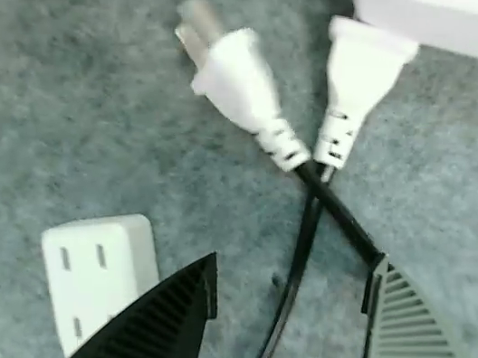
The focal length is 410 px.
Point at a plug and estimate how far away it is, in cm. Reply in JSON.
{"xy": [368, 56], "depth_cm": 10.8}
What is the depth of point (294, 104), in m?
0.127
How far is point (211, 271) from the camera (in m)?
0.126
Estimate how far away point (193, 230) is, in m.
0.139
